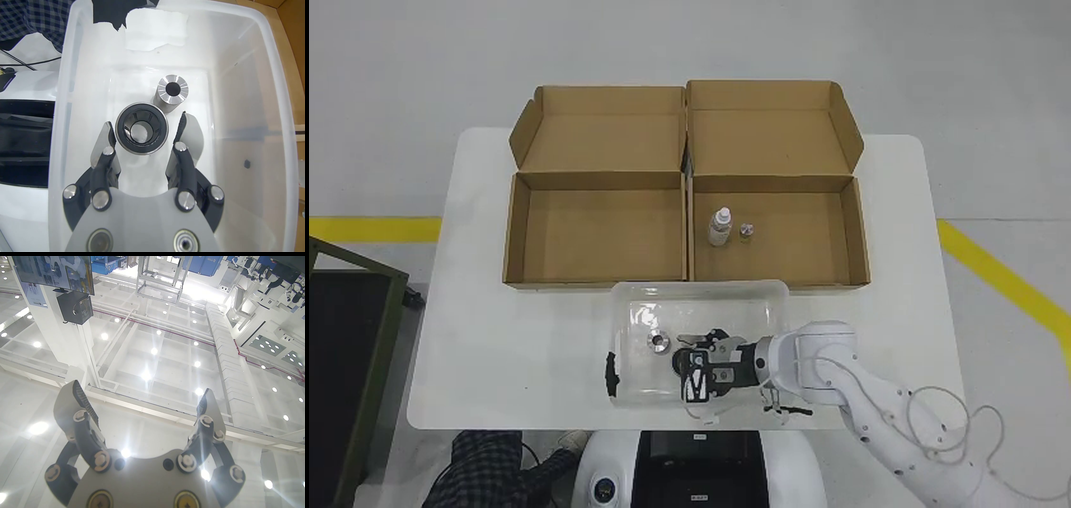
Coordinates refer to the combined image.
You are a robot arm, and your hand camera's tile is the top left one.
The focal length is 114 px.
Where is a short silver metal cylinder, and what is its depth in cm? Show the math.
Position in the image: (173, 94)
Endpoints: (158, 83), (182, 102)
Span in the image = sqrt((182 - 158)^2 + (102 - 83)^2) = 31 px
Actual span ≈ 3.6 cm
Depth = focal length * actual span / span in the image = 114 * 3.6 / 31 = 13.2 cm
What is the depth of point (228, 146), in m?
0.152
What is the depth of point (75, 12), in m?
0.093
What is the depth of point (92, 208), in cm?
5.3
